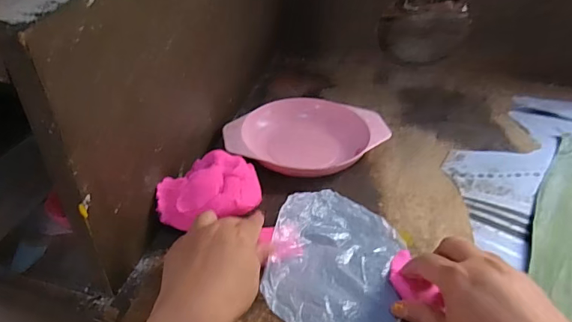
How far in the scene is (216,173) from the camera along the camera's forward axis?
1.336ft

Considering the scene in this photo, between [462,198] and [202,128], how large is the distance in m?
0.29

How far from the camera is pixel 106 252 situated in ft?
1.08

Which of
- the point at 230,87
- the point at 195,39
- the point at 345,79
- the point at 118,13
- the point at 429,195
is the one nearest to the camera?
the point at 118,13

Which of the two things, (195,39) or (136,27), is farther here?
(195,39)

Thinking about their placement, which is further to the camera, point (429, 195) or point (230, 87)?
point (230, 87)

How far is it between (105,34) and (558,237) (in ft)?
1.41

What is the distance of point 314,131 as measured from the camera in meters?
0.54

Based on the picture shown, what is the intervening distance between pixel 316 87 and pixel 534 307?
0.44 m

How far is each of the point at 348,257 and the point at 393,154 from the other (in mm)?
175

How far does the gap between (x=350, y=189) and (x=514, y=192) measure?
163 mm

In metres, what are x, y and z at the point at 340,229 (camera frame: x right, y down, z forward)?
(0.050, 0.068, 0.432)

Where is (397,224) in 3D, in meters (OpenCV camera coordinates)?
(0.107, 0.064, 0.451)

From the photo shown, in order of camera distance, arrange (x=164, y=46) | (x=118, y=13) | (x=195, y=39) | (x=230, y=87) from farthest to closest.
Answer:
(x=230, y=87) > (x=195, y=39) > (x=164, y=46) > (x=118, y=13)

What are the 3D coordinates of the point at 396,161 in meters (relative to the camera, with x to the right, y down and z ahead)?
(0.123, 0.002, 0.531)

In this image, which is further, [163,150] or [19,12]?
[163,150]

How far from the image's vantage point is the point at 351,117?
547mm

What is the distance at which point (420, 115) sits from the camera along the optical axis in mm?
611

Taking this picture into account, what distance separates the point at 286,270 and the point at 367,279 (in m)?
0.07

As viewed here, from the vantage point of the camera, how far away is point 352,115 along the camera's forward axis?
54.7 centimetres

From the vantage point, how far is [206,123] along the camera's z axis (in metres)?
0.49

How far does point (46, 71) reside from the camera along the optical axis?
22.7 centimetres

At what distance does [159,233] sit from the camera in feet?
1.36
